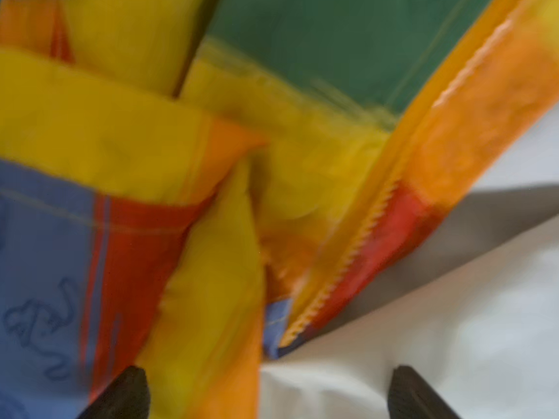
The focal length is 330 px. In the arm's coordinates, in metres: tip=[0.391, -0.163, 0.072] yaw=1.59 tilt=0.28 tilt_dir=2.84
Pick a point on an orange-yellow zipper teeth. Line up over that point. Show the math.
Orange-yellow zipper teeth: at (344, 245)
Spot straight below the gripper: (261, 331)
Offset right in the picture ≈ 0.029 m
Offset up in the picture ≈ 0.031 m
Picture right, in the arm's axes = (cos(yaw), sin(yaw)) = (cos(1.59), sin(1.59)) = (-0.019, 1.000)
Picture up, in the arm's axes = (-sin(yaw), cos(yaw)) = (-1.000, -0.019)
Move = offset right × picture right + offset up × picture up = 0.029 × (-0.019, 1.000) + 0.031 × (-1.000, -0.019) = (-0.032, 0.028) m
Goal = tip + move = (0.391, -0.163) + (-0.032, 0.028) = (0.359, -0.135) m
Distance to move = √((-0.032)² + 0.028²) = 0.043 m
Lined up to begin with (within 0.02 m)? 0.043 ≥ 0.02, so no
